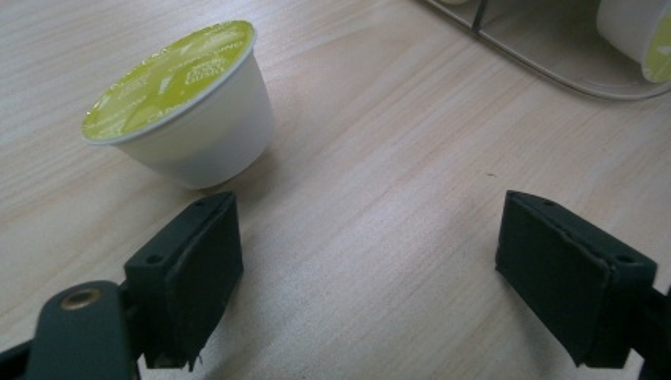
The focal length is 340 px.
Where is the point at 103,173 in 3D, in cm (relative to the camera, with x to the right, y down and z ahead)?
(-8.2, -0.6, 12.0)

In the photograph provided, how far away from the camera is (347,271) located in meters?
0.10

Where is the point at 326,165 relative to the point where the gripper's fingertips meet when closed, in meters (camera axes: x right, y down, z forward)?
(-0.013, -0.016, 0.008)

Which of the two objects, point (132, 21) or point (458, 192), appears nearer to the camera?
point (458, 192)

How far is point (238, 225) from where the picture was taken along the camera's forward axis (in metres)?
0.09

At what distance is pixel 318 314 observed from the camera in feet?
0.32

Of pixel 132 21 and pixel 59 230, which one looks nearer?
pixel 59 230

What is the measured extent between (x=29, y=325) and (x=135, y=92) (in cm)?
7.1

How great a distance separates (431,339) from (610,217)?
74mm

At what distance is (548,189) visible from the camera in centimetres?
11.7

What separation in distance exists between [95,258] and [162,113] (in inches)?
2.26

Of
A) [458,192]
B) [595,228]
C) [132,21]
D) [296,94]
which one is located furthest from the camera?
[132,21]

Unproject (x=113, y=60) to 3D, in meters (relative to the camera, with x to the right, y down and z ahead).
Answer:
(-0.096, -0.056, 0.147)

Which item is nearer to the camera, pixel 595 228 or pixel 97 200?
pixel 595 228

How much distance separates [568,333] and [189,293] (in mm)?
75

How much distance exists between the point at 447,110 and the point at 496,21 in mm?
62

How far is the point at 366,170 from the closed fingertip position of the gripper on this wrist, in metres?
0.02

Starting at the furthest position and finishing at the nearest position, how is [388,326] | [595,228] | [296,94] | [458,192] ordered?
[296,94] → [458,192] → [388,326] → [595,228]

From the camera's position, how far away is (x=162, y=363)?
0.06 meters

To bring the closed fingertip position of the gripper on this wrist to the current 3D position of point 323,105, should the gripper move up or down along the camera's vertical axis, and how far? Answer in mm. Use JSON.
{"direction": "up", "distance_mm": 41}

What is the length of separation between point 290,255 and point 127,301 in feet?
0.17

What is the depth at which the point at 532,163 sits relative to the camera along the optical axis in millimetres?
122

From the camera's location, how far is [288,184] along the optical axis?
11.8 centimetres

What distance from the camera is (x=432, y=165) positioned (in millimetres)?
122

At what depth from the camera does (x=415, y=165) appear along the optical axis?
0.400 ft

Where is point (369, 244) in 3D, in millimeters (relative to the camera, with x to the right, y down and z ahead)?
(11, 17, 108)

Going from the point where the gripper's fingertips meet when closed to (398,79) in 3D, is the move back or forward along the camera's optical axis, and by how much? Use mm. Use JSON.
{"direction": "forward", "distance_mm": 28}
